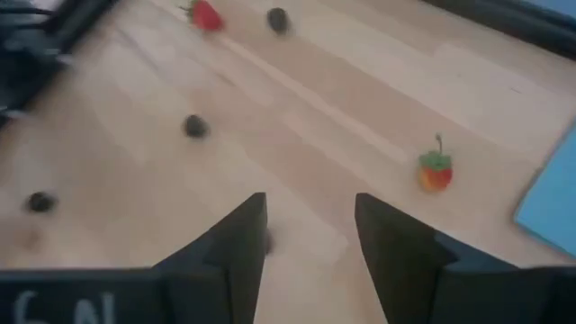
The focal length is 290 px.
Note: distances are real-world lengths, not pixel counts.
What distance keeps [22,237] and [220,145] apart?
274 millimetres

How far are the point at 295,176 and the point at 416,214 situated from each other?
0.110 metres

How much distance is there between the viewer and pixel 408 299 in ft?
0.233

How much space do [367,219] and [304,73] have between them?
0.242 m

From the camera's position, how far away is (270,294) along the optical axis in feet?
0.839

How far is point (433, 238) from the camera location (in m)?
0.071

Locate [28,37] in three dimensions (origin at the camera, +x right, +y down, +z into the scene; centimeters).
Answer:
(-35.4, -17.2, 39.7)

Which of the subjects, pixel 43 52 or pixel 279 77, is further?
pixel 43 52

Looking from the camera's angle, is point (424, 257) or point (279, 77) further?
point (279, 77)

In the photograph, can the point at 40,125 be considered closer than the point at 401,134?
No

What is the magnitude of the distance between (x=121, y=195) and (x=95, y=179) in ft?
0.153

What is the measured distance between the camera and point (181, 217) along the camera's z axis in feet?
0.982

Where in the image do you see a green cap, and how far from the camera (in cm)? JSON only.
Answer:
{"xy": [436, 173], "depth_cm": 23.0}

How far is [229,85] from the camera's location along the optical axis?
0.329m

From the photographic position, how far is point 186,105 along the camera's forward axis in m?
0.338

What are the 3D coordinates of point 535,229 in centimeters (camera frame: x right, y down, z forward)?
(17.7, 4.8, 20.7)

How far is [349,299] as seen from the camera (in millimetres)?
239

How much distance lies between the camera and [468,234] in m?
0.229
